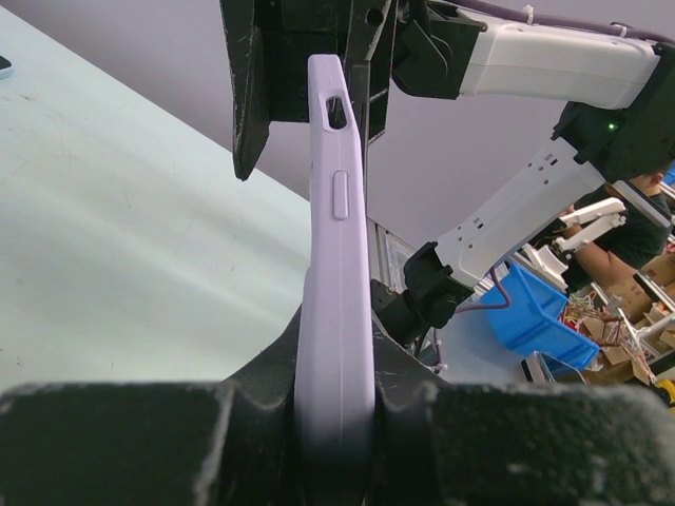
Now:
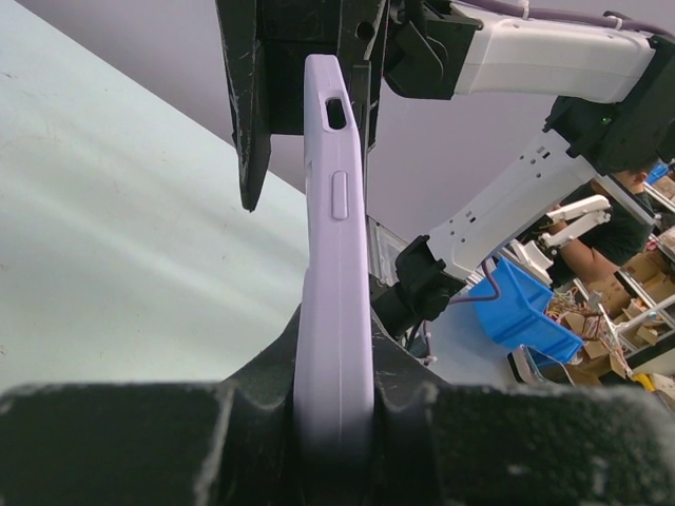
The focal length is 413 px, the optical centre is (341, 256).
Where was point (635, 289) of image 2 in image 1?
[656, 292]
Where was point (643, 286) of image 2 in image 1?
[665, 289]
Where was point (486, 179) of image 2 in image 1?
[495, 185]
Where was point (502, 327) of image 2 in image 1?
[515, 333]
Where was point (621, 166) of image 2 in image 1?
[630, 172]
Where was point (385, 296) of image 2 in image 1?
[394, 304]
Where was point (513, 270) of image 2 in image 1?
[524, 275]
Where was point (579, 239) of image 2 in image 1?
[594, 243]
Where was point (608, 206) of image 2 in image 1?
[622, 208]
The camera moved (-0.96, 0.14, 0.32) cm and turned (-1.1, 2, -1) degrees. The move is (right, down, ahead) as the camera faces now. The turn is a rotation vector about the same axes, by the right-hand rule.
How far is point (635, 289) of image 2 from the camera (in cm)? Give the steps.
Same point in image 1: (656, 292)
Lens distortion: small
With the camera's turn undone = (656, 292) rotated by (1.1, -2, 1) degrees = (633, 288)
Shift in x = 633 - 635 = -2 px, too small to triangulate
Estimated depth: about 378.1 cm
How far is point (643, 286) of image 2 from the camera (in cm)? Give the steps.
Same point in image 1: (665, 289)
Lens distortion: small
With the camera's turn undone = (665, 289) rotated by (1.1, -2, 1) degrees = (641, 286)
Shift in x = 641 - 643 = -2 px, too small to triangulate
Estimated depth: about 379.7 cm
